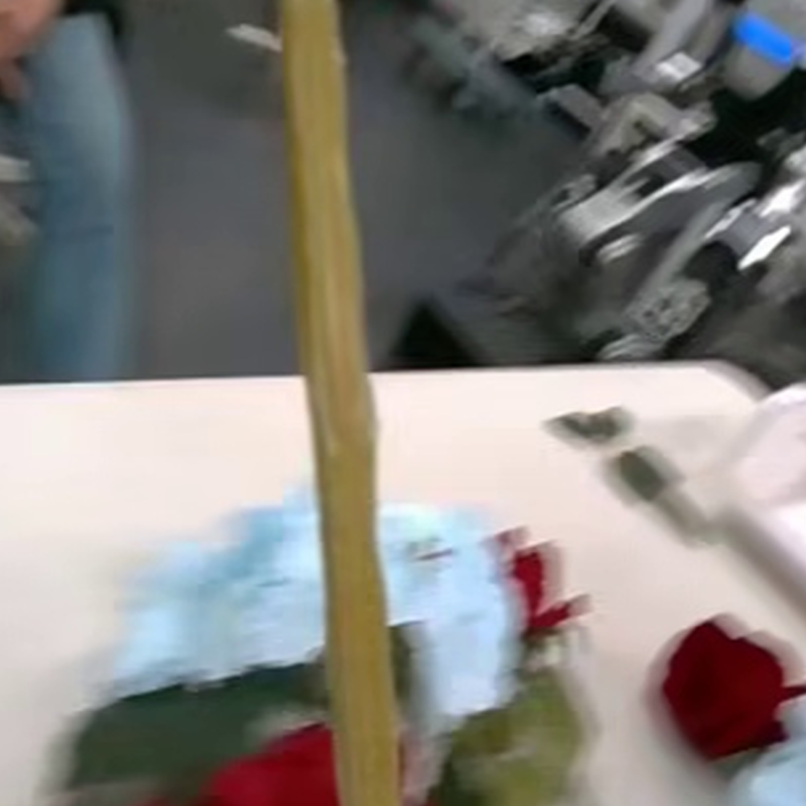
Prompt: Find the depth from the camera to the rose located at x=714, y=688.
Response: 583 mm

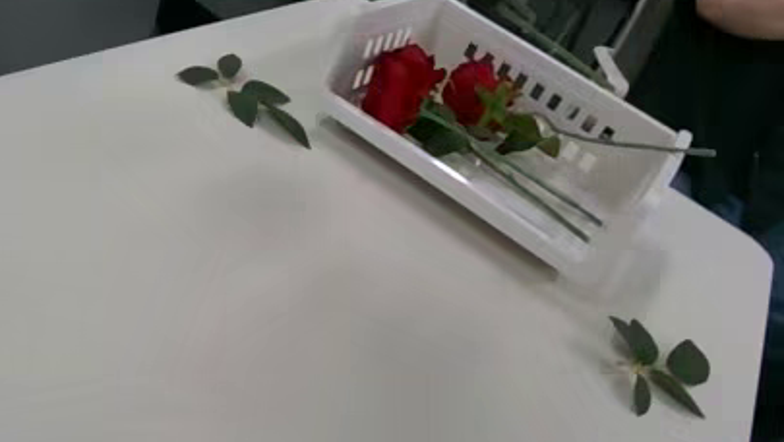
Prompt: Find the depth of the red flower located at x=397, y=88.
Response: 795 mm

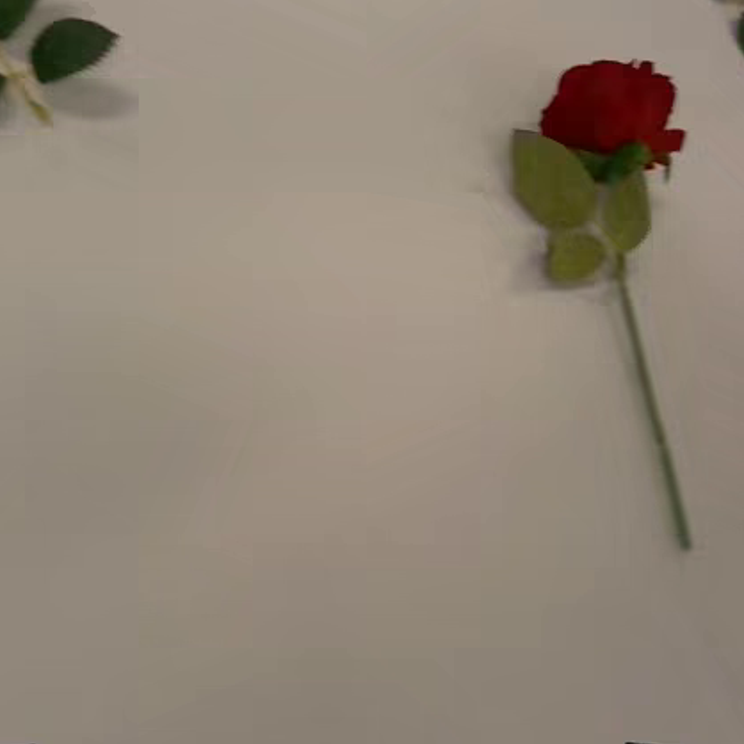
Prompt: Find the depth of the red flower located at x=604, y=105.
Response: 424 mm

